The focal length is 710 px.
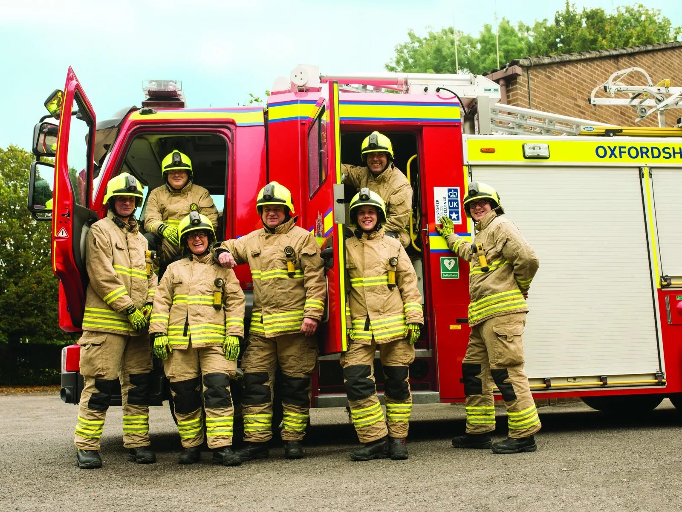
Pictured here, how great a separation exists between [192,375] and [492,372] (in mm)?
2157

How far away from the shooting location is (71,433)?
24.9ft

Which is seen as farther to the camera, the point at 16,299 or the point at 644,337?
the point at 16,299

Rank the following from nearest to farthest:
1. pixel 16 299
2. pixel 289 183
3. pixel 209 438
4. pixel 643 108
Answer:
pixel 209 438
pixel 289 183
pixel 643 108
pixel 16 299

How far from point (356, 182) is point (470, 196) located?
3.49 feet

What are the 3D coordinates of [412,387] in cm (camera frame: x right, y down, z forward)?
(57, 105, 565)

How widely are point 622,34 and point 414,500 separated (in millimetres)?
32202

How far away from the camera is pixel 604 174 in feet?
20.3

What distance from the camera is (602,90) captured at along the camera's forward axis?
45.7 feet

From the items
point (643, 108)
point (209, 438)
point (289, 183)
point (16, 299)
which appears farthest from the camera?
point (16, 299)

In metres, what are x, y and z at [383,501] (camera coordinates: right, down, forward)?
(0.22, 1.27, 3.67)

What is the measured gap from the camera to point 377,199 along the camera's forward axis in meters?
5.08

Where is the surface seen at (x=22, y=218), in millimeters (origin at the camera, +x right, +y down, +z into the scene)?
(-9418, -1116, 21128)

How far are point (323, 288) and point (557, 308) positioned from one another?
2135 millimetres

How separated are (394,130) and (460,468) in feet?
9.01

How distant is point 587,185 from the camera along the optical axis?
6.13 m

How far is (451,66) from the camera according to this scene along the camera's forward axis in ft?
120

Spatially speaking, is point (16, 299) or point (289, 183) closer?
point (289, 183)

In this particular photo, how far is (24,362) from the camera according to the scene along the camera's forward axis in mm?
19506

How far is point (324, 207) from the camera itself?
16.8ft

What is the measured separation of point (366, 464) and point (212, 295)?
1584mm

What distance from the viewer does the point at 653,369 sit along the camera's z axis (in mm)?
6023
